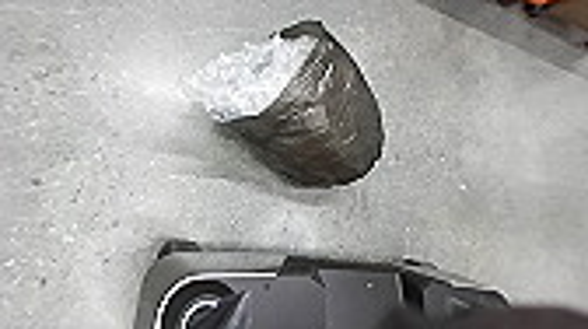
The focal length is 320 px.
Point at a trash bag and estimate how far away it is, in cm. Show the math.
Location: (313, 134)
Edge pixels: (280, 169), (352, 62)
Size in pixels = sqrt((352 - 280)**2 + (169 - 62)**2) = 129 px
True size ~ 25.9 cm
Depth = focal length * true size / size in pixels = 320 * 25.9 / 129 = 64.2 cm
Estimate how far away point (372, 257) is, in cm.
84.6
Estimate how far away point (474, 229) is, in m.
1.02
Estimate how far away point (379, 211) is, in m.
0.88
